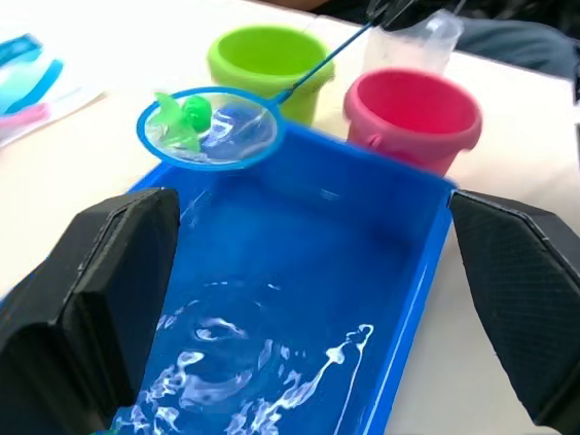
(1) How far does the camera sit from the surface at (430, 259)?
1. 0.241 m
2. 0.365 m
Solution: 1
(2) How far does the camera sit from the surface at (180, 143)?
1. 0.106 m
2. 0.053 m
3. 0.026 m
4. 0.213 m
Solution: 4
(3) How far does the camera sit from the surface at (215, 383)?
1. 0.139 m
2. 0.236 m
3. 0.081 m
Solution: 2
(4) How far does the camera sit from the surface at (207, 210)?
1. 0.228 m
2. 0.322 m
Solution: 2
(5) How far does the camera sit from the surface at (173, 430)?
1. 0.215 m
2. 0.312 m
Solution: 1
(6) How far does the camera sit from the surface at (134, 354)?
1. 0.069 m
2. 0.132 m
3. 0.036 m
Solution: 1
